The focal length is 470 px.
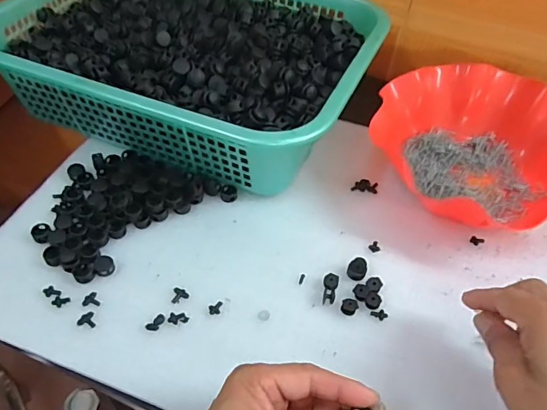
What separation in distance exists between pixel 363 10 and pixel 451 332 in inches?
14.93

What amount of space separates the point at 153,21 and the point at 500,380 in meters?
0.511

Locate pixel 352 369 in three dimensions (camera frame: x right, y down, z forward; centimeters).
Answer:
(6.3, 13.3, 36.9)

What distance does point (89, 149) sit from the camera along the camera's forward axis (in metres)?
0.501

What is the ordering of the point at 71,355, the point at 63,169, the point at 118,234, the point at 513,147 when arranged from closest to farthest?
the point at 71,355 < the point at 118,234 < the point at 63,169 < the point at 513,147

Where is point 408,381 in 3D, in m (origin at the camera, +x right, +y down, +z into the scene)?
(0.107, 0.141, 0.365)

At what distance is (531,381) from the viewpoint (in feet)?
0.920

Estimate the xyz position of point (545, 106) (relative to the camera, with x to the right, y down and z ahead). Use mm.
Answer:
(296, -106, 524)

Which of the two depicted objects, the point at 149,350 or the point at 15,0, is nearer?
the point at 149,350

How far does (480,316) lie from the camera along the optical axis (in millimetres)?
345

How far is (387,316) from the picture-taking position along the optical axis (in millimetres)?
397

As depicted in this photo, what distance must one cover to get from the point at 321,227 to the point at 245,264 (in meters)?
0.087

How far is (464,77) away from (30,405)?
106.3cm

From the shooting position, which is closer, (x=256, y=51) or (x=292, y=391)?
(x=292, y=391)

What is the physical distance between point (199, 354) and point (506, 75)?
1.439 ft

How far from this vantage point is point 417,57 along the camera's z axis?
62.9cm

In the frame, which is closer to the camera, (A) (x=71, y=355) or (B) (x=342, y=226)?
(A) (x=71, y=355)

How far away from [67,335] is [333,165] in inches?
12.29

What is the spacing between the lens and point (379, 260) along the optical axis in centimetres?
43.7

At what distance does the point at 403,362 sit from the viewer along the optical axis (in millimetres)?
375

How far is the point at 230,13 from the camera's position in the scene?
1.911 feet

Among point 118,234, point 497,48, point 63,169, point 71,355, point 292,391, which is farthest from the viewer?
point 497,48

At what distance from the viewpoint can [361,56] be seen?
18.89 inches
